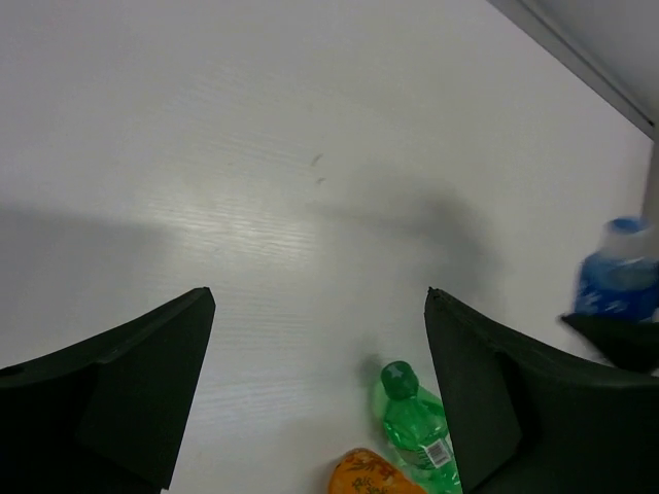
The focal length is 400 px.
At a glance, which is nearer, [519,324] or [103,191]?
[103,191]

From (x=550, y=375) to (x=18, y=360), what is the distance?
0.859ft

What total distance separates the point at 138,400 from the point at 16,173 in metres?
0.184

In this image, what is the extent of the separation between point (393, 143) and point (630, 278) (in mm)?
226

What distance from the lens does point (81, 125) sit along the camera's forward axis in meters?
0.225

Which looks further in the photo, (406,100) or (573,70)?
(573,70)

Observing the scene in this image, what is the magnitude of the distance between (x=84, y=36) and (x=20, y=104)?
51 millimetres

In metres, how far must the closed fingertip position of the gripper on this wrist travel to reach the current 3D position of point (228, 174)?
0.161

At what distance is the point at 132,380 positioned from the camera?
91mm

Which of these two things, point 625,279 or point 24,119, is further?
point 625,279

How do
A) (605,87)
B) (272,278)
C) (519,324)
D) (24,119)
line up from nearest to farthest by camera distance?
(24,119) < (272,278) < (519,324) < (605,87)

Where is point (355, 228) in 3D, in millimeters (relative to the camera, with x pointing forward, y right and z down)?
(351, 19, -16)

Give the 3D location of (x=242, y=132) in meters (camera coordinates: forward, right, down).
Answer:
(0.281, -0.063, -0.080)

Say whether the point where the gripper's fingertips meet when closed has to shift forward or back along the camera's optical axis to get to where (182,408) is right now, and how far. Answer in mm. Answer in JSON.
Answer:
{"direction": "back", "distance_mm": 29}

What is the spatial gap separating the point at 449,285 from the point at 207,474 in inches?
11.41

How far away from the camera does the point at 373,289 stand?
37.1cm

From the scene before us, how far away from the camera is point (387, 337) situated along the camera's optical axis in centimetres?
38.9

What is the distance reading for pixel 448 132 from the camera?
408 mm

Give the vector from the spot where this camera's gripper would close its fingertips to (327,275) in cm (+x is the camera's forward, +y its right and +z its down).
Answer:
(18.9, 0.2, 0.5)

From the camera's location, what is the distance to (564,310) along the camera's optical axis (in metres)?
0.614

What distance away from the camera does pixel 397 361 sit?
1.201 feet

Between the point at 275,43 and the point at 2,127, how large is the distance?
17.4cm

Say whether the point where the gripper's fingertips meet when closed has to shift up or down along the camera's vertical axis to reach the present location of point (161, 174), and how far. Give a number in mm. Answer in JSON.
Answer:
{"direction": "up", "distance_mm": 64}

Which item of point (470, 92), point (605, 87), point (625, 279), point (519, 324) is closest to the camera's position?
point (625, 279)

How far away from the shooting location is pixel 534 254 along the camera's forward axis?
540mm

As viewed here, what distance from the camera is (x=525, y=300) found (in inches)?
21.19

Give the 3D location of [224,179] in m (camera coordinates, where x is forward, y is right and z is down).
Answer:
(0.277, -0.075, -0.047)
